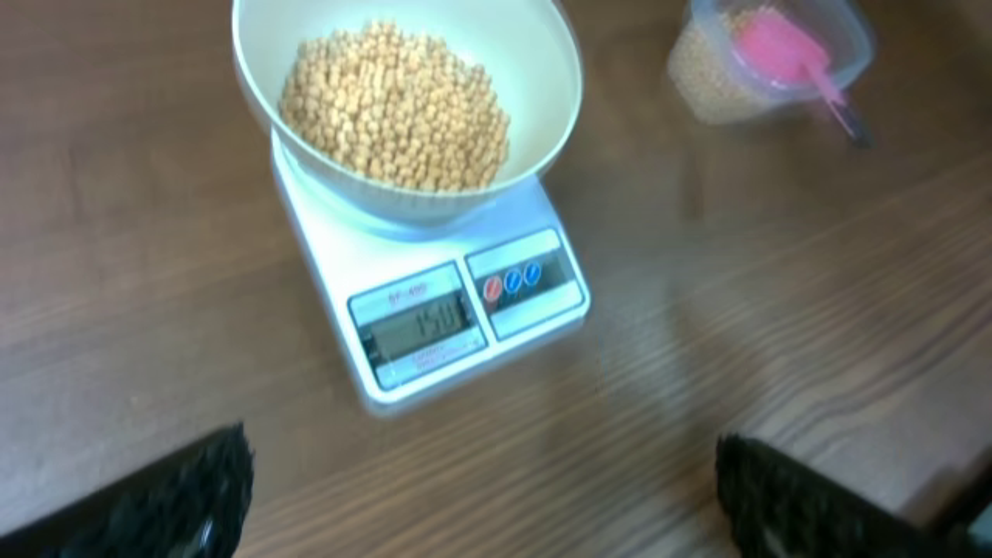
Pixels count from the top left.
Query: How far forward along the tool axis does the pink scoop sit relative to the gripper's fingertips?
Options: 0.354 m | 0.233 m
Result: 0.354 m
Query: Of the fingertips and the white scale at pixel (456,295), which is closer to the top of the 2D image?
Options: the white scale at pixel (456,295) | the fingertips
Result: the white scale at pixel (456,295)
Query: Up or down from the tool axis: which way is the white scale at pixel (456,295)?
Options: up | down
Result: down
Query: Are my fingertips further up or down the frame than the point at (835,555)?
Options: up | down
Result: up
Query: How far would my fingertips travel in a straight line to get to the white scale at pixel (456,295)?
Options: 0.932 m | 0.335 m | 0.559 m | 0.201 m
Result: 0.201 m
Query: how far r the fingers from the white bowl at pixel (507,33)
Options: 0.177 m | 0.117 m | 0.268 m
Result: 0.268 m
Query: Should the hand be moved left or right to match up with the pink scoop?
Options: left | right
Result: right
